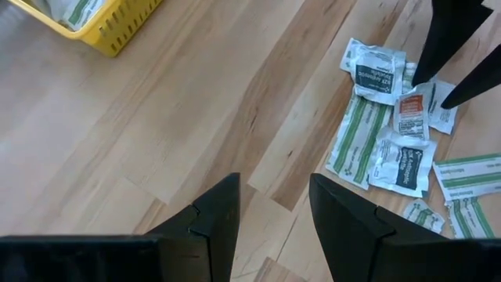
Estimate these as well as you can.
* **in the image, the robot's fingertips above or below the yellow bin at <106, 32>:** Below.
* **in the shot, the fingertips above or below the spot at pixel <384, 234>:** Above.
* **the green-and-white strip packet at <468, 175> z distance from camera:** 227 millimetres.
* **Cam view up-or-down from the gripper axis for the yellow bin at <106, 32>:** Up.
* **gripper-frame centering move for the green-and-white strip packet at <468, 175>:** Right: 185 millimetres / down: 50 millimetres.
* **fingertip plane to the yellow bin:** 108 millimetres.
